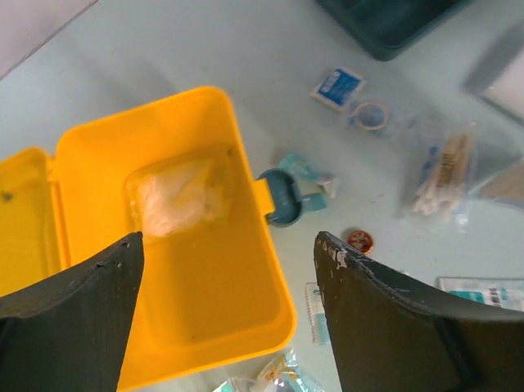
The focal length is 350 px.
how far left-right is the kit at pixel (201, 286) relative to the hand
(in centimetres) No need to be exact. Left by 3 centimetres
Is the latch at pixel (262, 196) inside 20 centimetres of the manipulator's finger tips? (yes/no) Yes
Tool tip moves 5 centimetres along its heading. Still short of the kit at pixel (201, 286) afterwards? (yes/no) Yes
